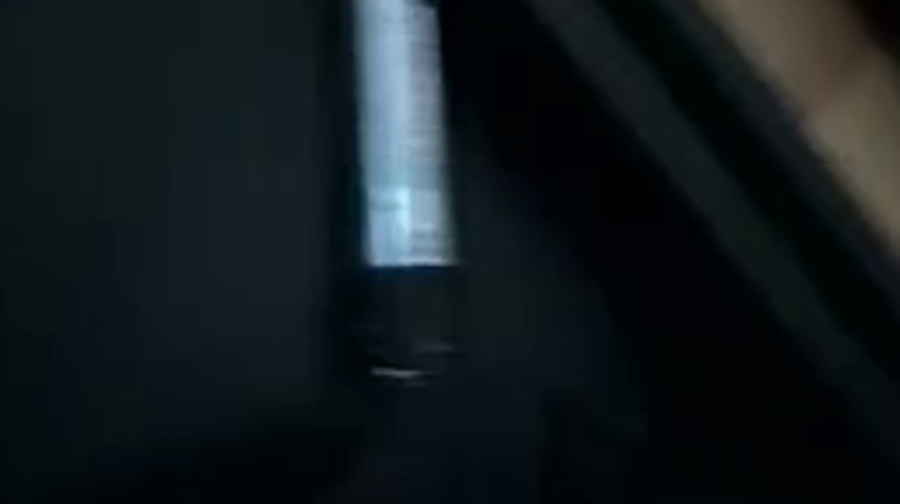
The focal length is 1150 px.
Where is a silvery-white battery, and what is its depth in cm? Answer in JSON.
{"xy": [393, 1], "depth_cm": 13.8}
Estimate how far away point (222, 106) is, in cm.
13.2
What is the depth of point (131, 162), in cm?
12.8
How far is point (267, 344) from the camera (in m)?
0.131
